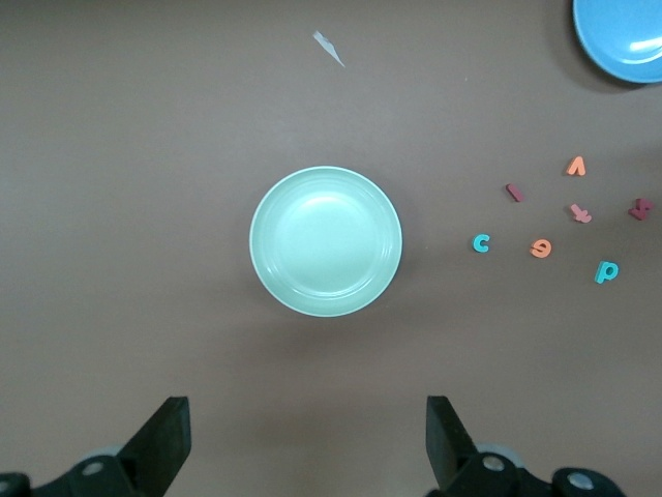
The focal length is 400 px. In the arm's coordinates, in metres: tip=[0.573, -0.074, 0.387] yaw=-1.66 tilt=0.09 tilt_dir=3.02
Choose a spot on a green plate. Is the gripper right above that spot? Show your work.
Green plate: at (325, 228)
Spot straight below the gripper: (327, 249)
Gap right in the image ≈ -0.002 m
Gap up in the image ≈ 0.029 m
Image right, in the arm's axes = (cos(yaw), sin(yaw)) = (cos(-1.66), sin(-1.66)) = (-0.089, -0.996)
Image up, in the arm's axes = (-sin(yaw), cos(yaw)) = (0.996, -0.089)
Move = gap right * image right + gap up * image up = -0.002 * (-0.089, -0.996) + 0.029 * (0.996, -0.089) = (0.029, -0.001) m
Goal = tip + move = (0.573, -0.074) + (0.029, -0.001) = (0.602, -0.075) m
Length of the move = sqrt(0.029^2 + (-0.001)^2) = 0.029 m
Lined up (within 0.02 m)? 0.029 >= 0.02, so no
